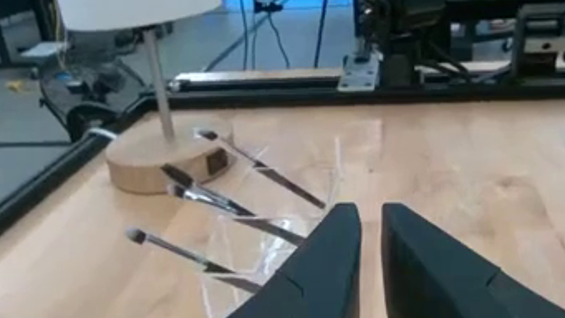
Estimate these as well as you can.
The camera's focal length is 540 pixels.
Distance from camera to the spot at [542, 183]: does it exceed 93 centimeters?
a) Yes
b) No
b)
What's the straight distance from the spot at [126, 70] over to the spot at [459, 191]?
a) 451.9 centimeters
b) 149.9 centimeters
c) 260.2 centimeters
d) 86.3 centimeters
c)
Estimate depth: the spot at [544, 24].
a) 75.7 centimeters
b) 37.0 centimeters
b)
